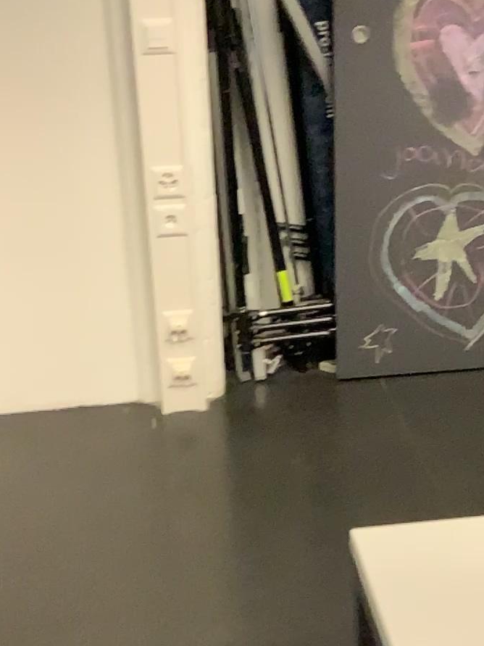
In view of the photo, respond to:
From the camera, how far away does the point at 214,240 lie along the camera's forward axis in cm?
353

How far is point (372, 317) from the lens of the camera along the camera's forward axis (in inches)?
140

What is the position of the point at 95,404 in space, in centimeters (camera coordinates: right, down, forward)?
(-44, 24, 350)

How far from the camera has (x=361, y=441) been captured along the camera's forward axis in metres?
3.20

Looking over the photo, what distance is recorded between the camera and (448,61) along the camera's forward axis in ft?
10.7

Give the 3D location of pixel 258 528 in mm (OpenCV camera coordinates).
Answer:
(40, 502, 2820)

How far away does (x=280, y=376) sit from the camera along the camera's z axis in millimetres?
3612

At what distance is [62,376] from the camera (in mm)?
3475

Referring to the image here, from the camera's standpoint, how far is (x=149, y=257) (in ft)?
10.8

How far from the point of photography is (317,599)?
254 cm

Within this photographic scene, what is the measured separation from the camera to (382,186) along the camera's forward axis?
338cm
